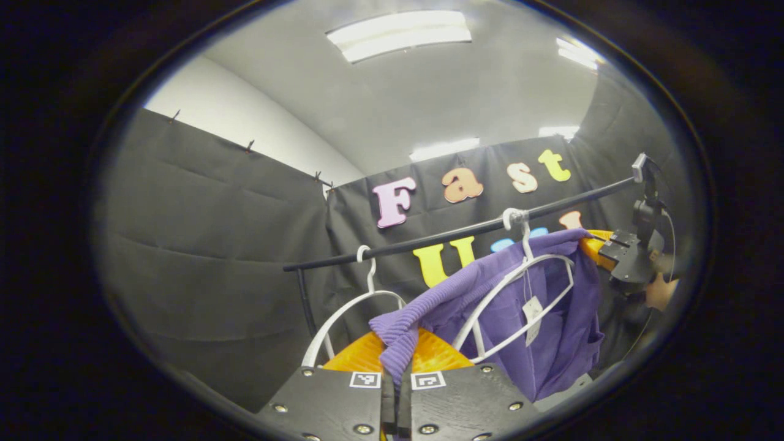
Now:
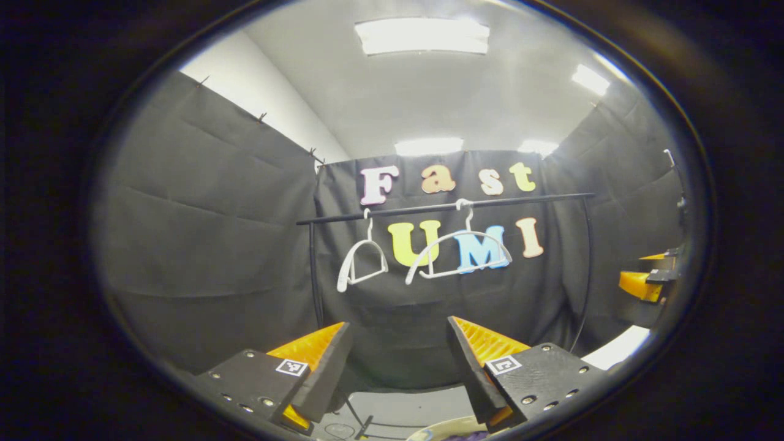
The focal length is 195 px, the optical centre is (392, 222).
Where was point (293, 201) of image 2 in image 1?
[302, 234]
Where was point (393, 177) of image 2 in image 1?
[410, 191]
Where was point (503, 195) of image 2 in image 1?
[539, 192]
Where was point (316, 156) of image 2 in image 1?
[323, 180]
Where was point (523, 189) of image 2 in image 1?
[558, 179]
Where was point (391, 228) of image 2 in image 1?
[416, 251]
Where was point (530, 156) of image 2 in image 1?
[554, 140]
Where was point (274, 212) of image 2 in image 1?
[279, 248]
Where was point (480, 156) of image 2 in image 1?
[503, 150]
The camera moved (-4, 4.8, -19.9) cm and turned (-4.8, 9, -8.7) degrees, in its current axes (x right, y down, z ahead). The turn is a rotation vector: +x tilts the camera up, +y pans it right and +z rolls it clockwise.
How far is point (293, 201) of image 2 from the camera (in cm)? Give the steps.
Same point in image 1: (302, 234)
Lens distortion: too large to triangulate
Depth ≈ 118.5 cm
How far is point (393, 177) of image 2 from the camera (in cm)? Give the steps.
Same point in image 1: (410, 191)
Lens distortion: small
Without the rotation = (410, 191) rotated by (4.8, -9, 8.7) degrees = (385, 175)
Parallax in x = 385 - 393 = -8 px, too small to triangulate
Depth ≈ 139.1 cm
